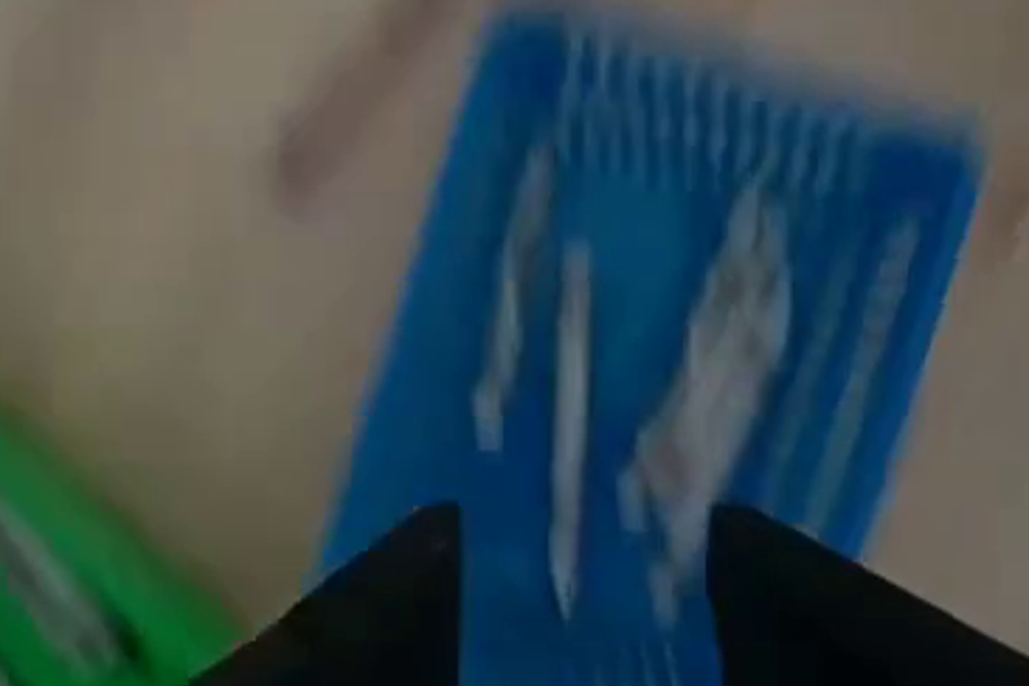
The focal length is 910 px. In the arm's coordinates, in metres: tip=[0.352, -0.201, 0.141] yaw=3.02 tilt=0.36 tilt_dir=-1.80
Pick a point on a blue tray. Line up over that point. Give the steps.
Blue tray: pixel (662, 119)
Spot straight below the gripper: (528, 465)
Error right in the image ≈ 0.033 m
Error up in the image ≈ 0.090 m
Image right, in the arm's axes = (cos(yaw), sin(yaw)) = (cos(3.02), sin(3.02)) = (-0.993, 0.121)
Image up, in the arm's axes = (-sin(yaw), cos(yaw)) = (-0.121, -0.993)
Move = error right × image right + error up × image up = 0.033 × (-0.993, 0.121) + 0.090 × (-0.121, -0.993) = (-0.044, -0.085) m
Target = tip + move = (0.352, -0.201) + (-0.044, -0.085) = (0.308, -0.286) m
Distance to move = √((-0.044)² + (-0.085)²) = 0.096 m
Lined up before the move (within 0.02 m)? 0.096 ≥ 0.02, so no
